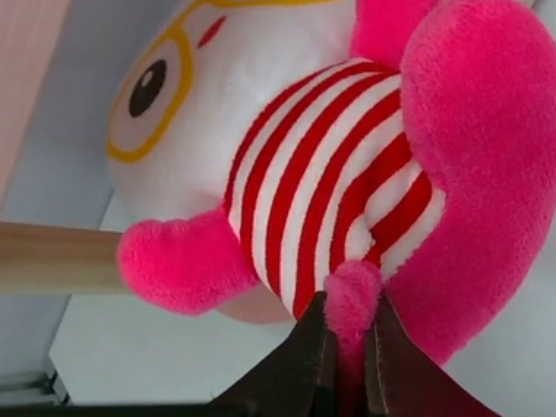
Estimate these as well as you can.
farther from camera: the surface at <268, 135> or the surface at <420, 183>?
The surface at <268, 135>.
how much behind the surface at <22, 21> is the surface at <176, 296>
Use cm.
5.8cm.
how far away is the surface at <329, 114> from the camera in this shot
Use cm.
15.3cm.
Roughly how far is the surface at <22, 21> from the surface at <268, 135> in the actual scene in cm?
6.8cm.
